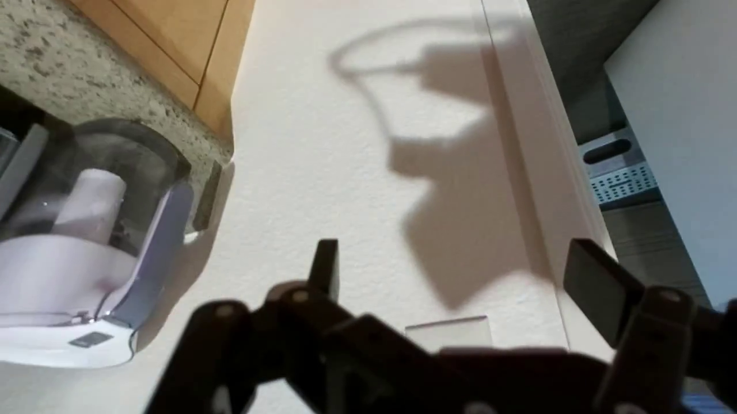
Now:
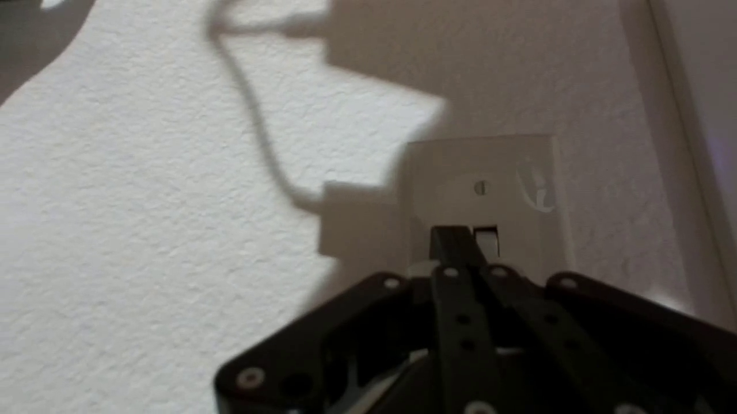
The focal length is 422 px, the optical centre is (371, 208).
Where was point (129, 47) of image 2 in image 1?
[235, 270]
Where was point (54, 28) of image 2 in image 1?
[191, 260]
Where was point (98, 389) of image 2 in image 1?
out of view
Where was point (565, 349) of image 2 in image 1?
on the gripper
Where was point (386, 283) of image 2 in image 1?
on the gripper
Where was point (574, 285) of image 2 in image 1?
on the gripper
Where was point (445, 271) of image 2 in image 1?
on the gripper
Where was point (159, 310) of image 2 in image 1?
out of view
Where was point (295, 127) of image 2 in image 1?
hidden
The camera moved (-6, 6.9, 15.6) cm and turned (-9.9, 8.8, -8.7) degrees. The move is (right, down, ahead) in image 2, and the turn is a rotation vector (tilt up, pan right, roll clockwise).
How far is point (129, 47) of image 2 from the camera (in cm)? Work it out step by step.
Same point in image 1: (235, 270)
Lens distortion: small
With the camera's turn undone = (235, 270) rotated by (9.9, -8.8, 8.7) degrees = (158, 171)
Parallax in y = 171 - 47 = 124 px
Pixels from centre = 171 - 208 = -37 px
Depth = (focal length * move down - pixels from centre * move ahead) / parallax = (422 * 6.9 - (-37) * 15.6) / 124 = (2911.8 - (-577.2)) / 124 = 3489 / 124 = 28.1 cm
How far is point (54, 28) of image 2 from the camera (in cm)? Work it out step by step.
Same point in image 1: (191, 260)
Lens distortion: small
With the camera's turn undone = (191, 260) rotated by (9.9, -8.8, 8.7) degrees = (108, 153)
Parallax in y = 153 - 28 = 125 px
Pixels from centre = 153 - 208 = -55 px
Depth = (focal length * move down - pixels from centre * move ahead) / parallax = (422 * 6.9 - (-55) * 15.6) / 125 = (2911.8 - (-858)) / 125 = 3769.8 / 125 = 30.2 cm
